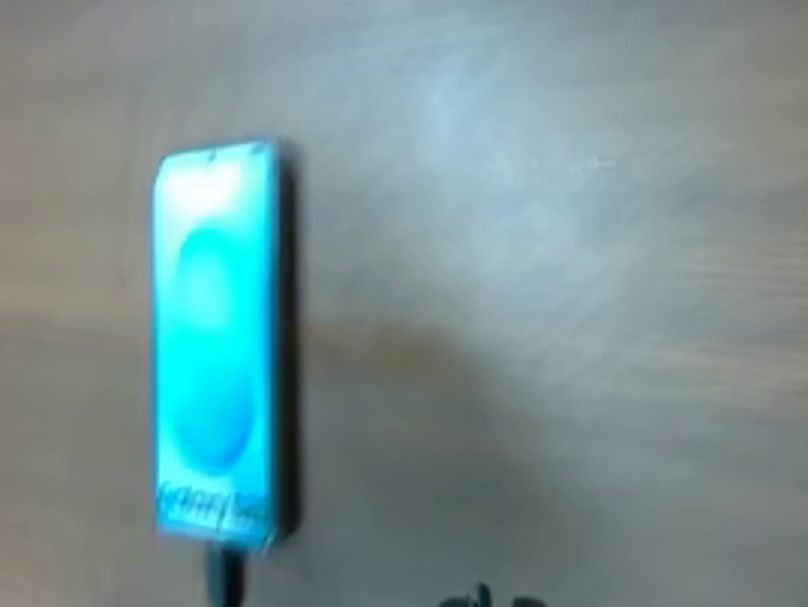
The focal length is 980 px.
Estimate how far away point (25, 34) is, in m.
0.456
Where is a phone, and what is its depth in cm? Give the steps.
Position in the image: (220, 193)
Edge pixels: (221, 149), (227, 545)
Apparent size = sqrt((227 - 221)^2 + (545 - 149)^2) = 396 px
Real size: about 14.7 cm
Distance from the camera = focal length * real size / apparent size = 980 * 14.7 / 396 = 36.4 cm
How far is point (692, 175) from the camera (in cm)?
26.7
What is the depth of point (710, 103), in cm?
26.5
